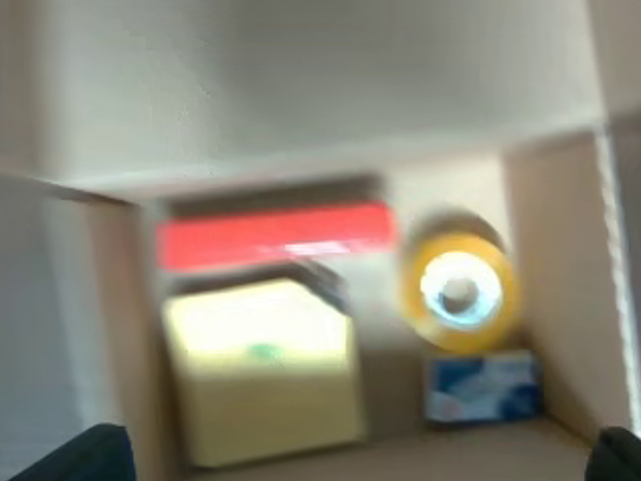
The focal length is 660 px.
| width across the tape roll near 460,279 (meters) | 0.056 |
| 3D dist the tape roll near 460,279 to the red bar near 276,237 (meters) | 0.095 |
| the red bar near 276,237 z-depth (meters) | 0.287 |
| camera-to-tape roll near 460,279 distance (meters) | 0.322 |
